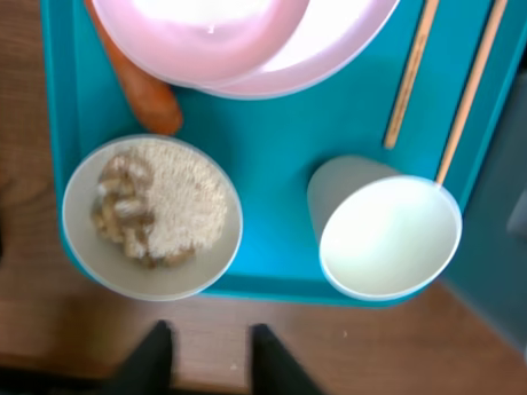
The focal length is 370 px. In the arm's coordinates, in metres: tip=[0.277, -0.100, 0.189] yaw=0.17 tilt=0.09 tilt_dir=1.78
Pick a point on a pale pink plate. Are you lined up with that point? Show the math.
Pale pink plate: at (201, 41)
Spot straight below the gripper: (213, 172)
Error right in the picture: about -0.009 m
Error up in the picture: about 0.079 m
Picture right, in the arm's axes = (cos(yaw), sin(yaw)) = (cos(0.17), sin(0.17)) = (0.986, 0.169)
Picture up, in the arm's axes = (-sin(yaw), cos(yaw)) = (-0.169, 0.986)
Move = error right * picture right + error up * picture up = -0.009 * (0.986, 0.169) + 0.079 * (-0.169, 0.986) = (-0.022, 0.076) m
Target = tip + move = (0.277, -0.100) + (-0.022, 0.076) = (0.255, -0.024) m
Distance to move = sqrt((-0.022)^2 + 0.076^2) = 0.079 m
Lined up (within 0.02 m)? 0.079 >= 0.02, so no
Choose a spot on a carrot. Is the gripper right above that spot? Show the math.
Carrot: at (149, 95)
Spot straight below the gripper: (213, 172)
Error right in the picture: about -0.040 m
Error up in the picture: about 0.046 m
Picture right, in the arm's axes = (cos(yaw), sin(yaw)) = (cos(0.17), sin(0.17)) = (0.986, 0.169)
Picture up, in the arm's axes = (-sin(yaw), cos(yaw)) = (-0.169, 0.986)
Move = error right * picture right + error up * picture up = -0.040 * (0.986, 0.169) + 0.046 * (-0.169, 0.986) = (-0.047, 0.039) m
Target = tip + move = (0.277, -0.100) + (-0.047, 0.039) = (0.230, -0.061) m
Distance to move = sqrt((-0.047)^2 + 0.039^2) = 0.061 m
Lined up (within 0.02 m)? 0.061 >= 0.02, so no
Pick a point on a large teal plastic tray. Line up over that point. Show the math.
Large teal plastic tray: at (269, 139)
Spot straight below the gripper: (213, 172)
Error right in the picture: about 0.041 m
Error up in the picture: about 0.015 m
Picture right, in the arm's axes = (cos(yaw), sin(yaw)) = (cos(0.17), sin(0.17)) = (0.986, 0.169)
Picture up, in the arm's axes = (-sin(yaw), cos(yaw)) = (-0.169, 0.986)
Move = error right * picture right + error up * picture up = 0.041 * (0.986, 0.169) + 0.015 * (-0.169, 0.986) = (0.038, 0.022) m
Target = tip + move = (0.277, -0.100) + (0.038, 0.022) = (0.315, -0.078) m
Distance to move = sqrt(0.038^2 + 0.022^2) = 0.044 m
Already lined up (within 0.02 m)? 0.044 >= 0.02, so no
